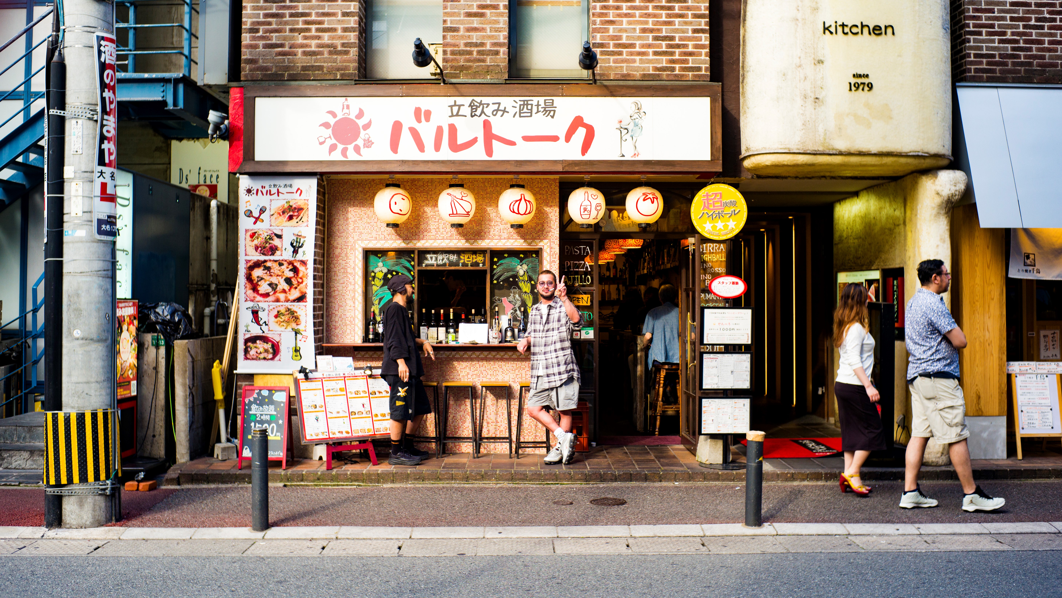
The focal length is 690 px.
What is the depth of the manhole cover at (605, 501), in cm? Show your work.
Opposite edges: (589, 501), (626, 501)
True span ~ 35.8 cm
Apparent span = 626 - 589 = 37 px
Distance = focal length * true span / apparent span = 690 * 35.8 / 37 = 667.6 cm
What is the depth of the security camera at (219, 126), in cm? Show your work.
Opposite edges: (213, 110), (213, 142)
True span ~ 37.6 cm
Apparent span = 142 - 110 = 32 px
Distance = focal length * true span / apparent span = 690 * 37.6 / 32 = 810.8 cm
